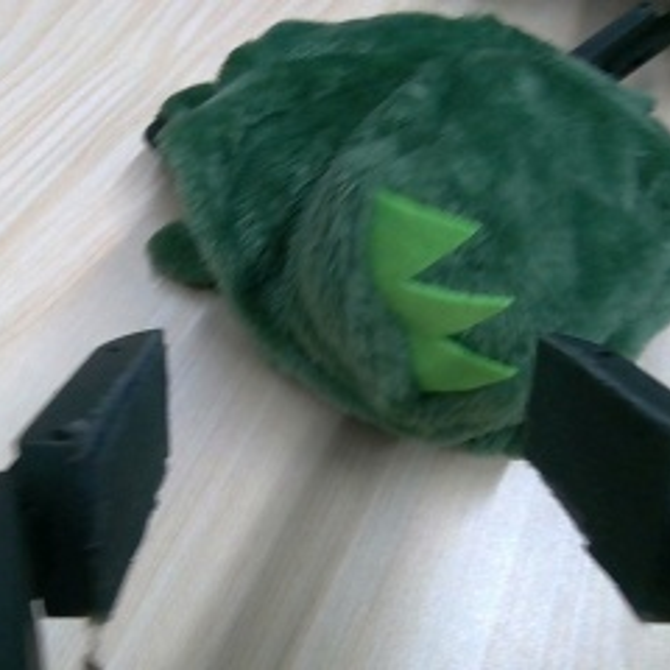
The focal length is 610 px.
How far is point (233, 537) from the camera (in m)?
0.159
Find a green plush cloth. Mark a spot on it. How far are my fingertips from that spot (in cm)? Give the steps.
Where the fingertips would meet: pixel (347, 375), depth ≈ 11.4 cm
Green plush cloth: pixel (450, 202), depth ≈ 13.7 cm
Forward = object depth − fingertip depth = 13.7 − 11.4 = 2.3 cm
Right of the fingertips ≈ 2.5 cm
Down from the fingertips ≈ -3.7 cm
Straight-line distance = √(forward² + right² + down²) = √(2.3² + 2.5² + (-3.7)²) = 5.0 cm
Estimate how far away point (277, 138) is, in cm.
16.2
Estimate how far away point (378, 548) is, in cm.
16.1
